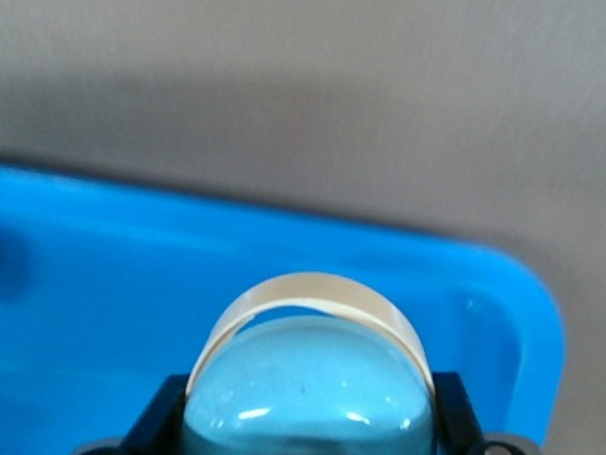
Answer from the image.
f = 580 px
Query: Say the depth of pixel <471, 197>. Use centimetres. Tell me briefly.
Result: Pixel <471, 197> sits 20.2cm from the camera.
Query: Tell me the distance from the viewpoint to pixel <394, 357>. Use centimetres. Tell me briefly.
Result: The camera's distance to pixel <394, 357> comes out to 12.1cm.
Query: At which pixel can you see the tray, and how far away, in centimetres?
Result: <525, 335>, 17.8cm
